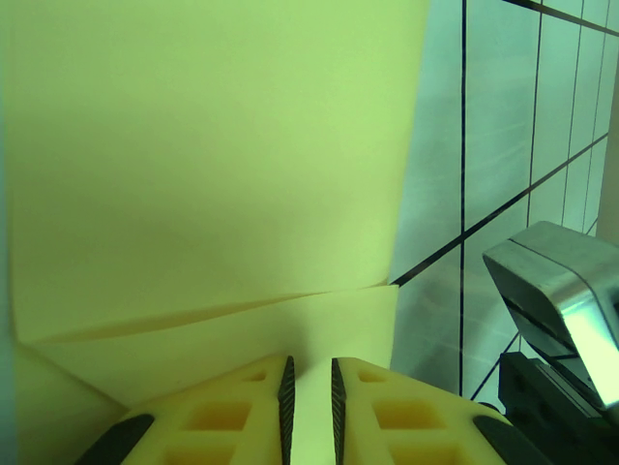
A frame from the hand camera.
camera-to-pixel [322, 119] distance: 10 cm
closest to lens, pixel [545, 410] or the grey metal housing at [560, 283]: the grey metal housing at [560, 283]
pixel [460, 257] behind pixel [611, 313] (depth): 8 cm
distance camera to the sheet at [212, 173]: 8 cm
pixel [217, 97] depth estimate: 7 cm
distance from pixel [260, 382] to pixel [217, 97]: 6 cm
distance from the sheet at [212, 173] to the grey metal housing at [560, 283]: 9 cm
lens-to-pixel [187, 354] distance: 8 cm
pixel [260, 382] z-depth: 8 cm
